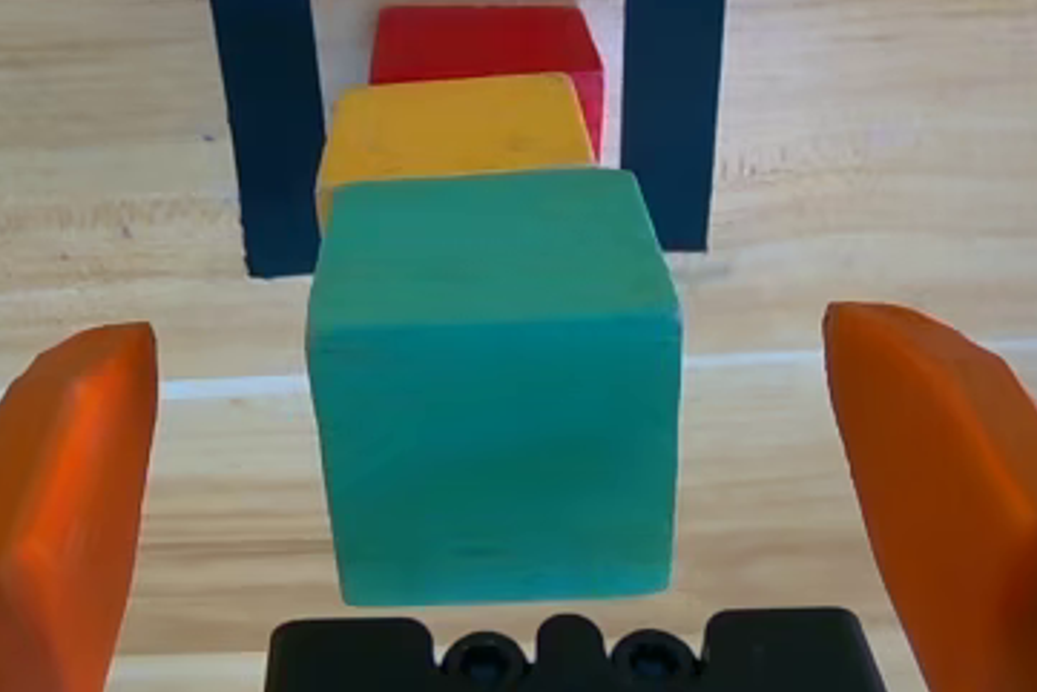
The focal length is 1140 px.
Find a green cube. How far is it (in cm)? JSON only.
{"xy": [495, 383], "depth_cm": 11.9}
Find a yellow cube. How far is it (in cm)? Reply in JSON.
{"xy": [455, 130], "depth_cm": 17.0}
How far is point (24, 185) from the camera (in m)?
0.244
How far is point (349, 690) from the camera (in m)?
0.076
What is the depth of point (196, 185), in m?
0.243
